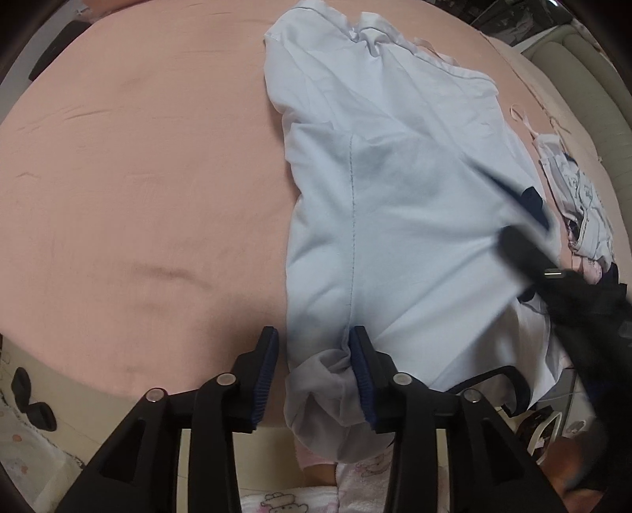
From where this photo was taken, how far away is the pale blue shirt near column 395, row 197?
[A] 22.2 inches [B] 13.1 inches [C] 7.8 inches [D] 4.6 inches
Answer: D
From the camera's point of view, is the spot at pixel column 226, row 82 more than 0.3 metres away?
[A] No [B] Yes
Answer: A
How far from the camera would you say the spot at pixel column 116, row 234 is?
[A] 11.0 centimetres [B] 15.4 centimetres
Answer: A
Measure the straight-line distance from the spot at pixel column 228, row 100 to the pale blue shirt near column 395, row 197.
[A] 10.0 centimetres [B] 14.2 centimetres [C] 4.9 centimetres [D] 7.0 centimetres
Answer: B
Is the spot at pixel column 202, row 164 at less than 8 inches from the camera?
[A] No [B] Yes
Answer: B
